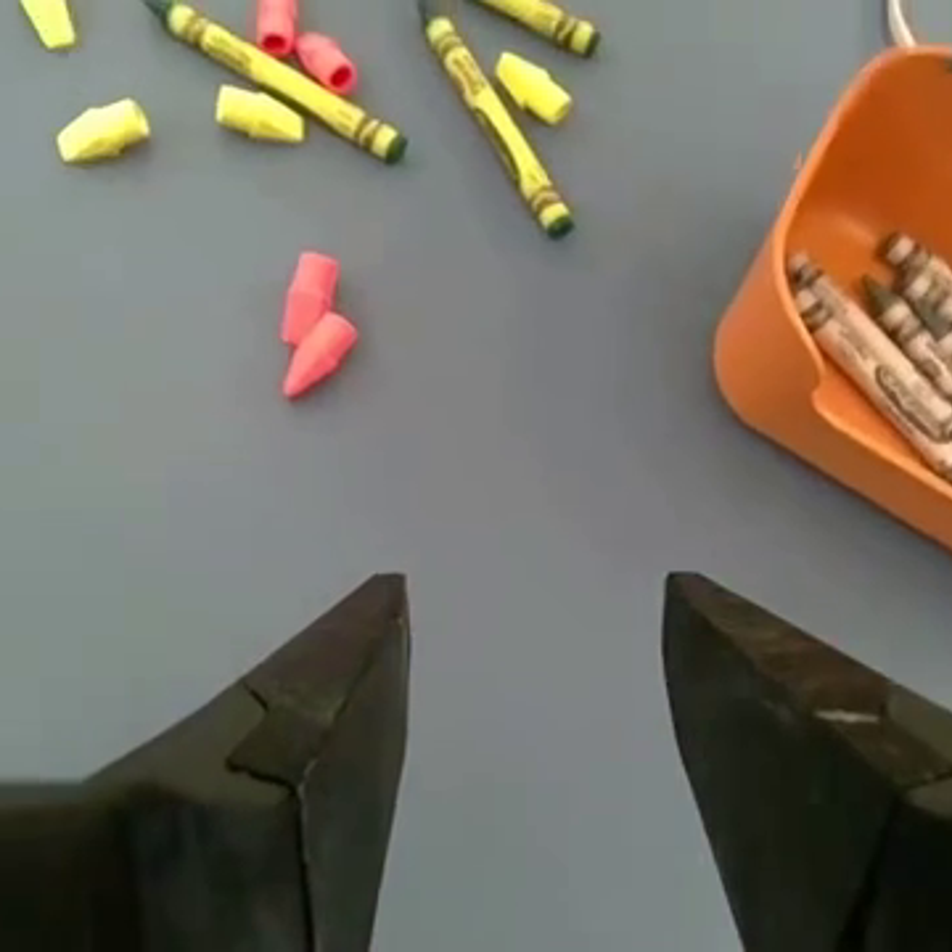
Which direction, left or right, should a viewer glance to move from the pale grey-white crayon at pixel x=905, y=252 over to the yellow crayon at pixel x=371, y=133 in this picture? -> left
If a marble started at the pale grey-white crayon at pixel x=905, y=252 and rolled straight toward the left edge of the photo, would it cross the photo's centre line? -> yes
